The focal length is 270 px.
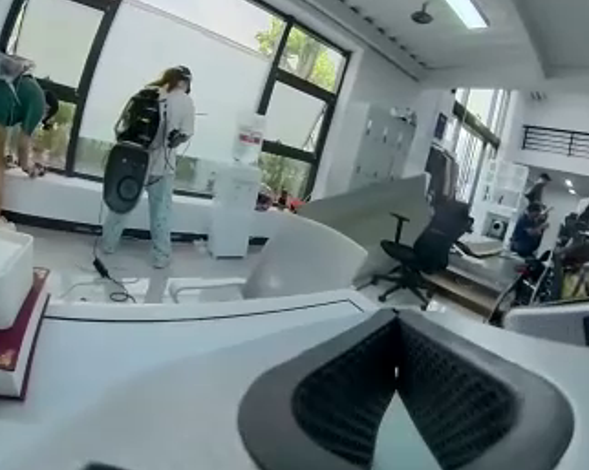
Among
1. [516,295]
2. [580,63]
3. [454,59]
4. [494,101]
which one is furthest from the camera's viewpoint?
[494,101]

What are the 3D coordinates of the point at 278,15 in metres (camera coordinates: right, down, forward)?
(-0.343, -2.397, 2.599)

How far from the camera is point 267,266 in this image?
112.5cm

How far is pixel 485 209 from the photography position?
4.71 metres

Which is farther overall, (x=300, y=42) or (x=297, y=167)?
(x=297, y=167)

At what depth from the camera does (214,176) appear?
3135mm

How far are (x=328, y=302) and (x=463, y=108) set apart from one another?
5105 mm

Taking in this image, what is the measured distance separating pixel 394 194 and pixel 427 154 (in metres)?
1.29

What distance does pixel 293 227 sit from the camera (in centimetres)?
112.0

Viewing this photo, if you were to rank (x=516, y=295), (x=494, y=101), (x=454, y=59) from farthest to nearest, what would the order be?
(x=494, y=101)
(x=454, y=59)
(x=516, y=295)

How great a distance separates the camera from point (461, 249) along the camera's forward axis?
3.36m

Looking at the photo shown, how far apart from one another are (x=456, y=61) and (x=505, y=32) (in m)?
1.08

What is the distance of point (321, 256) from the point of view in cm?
96.8

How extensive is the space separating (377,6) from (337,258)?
297.7cm

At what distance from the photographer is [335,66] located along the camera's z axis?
3.19m

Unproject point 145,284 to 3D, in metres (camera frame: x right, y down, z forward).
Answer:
(-1.059, 0.366, 2.035)

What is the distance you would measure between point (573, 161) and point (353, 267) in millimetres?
6166

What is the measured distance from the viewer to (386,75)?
3.22m

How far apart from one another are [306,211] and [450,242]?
1.43 meters

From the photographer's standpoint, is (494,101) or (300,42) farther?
(494,101)

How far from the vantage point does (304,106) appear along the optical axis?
326.2 cm

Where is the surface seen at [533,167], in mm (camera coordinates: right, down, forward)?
(5102, -1312, 4382)

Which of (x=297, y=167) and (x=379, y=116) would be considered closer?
(x=379, y=116)
